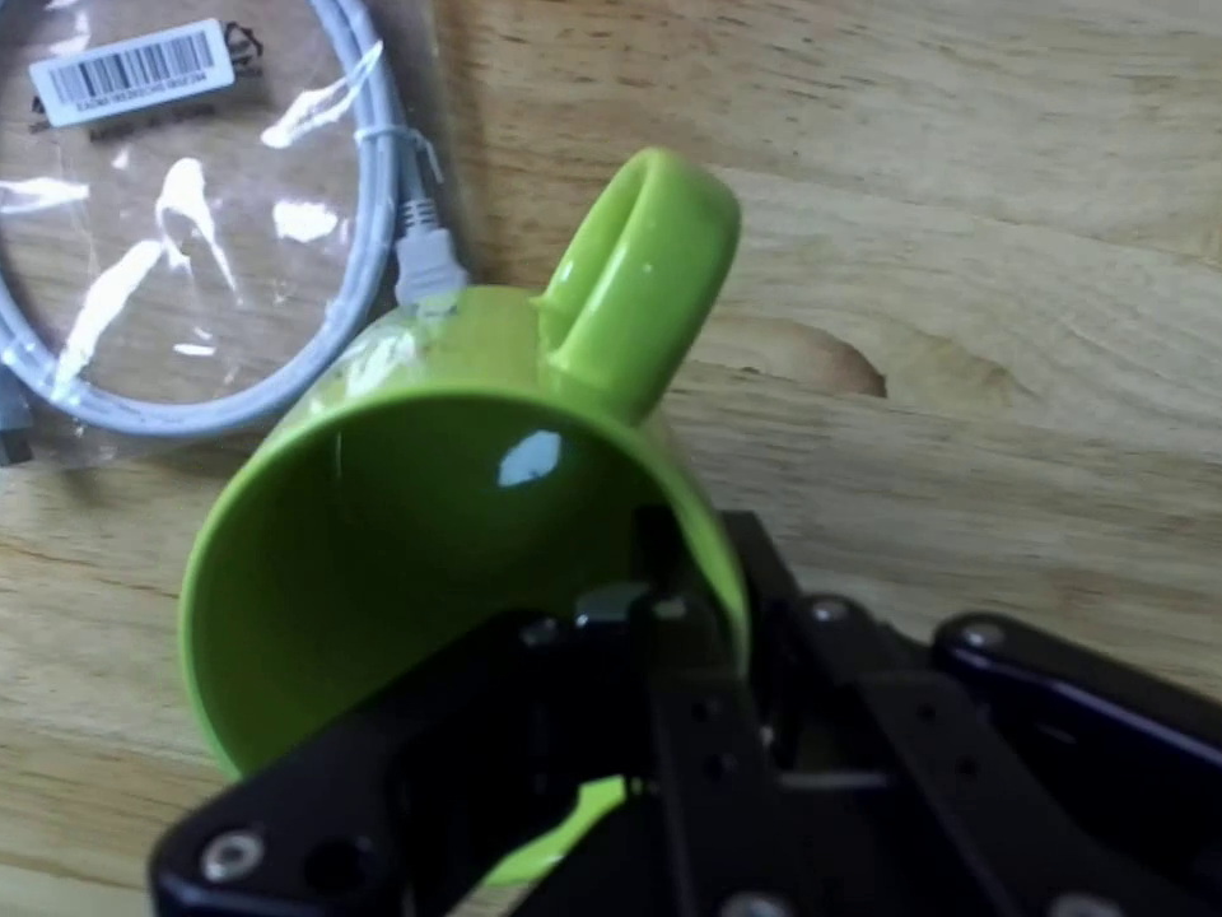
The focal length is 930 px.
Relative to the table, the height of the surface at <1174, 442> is 0cm.
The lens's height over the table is 25cm.
